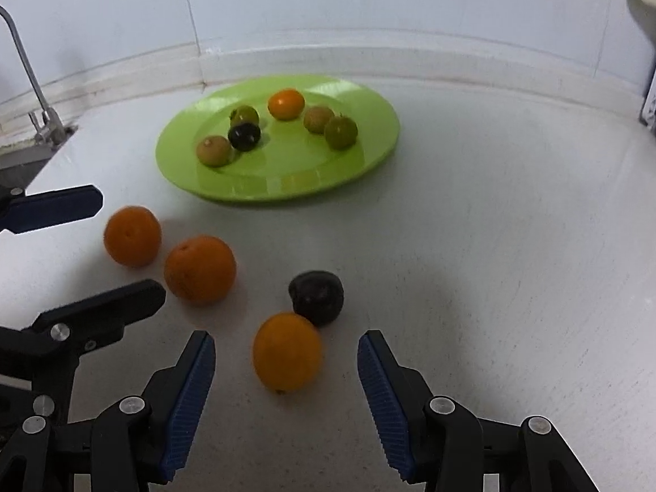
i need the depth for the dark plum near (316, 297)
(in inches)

6.6 inches

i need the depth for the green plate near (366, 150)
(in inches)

10.0 inches

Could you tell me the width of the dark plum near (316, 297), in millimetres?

26 millimetres

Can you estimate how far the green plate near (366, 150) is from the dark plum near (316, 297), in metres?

0.140 metres

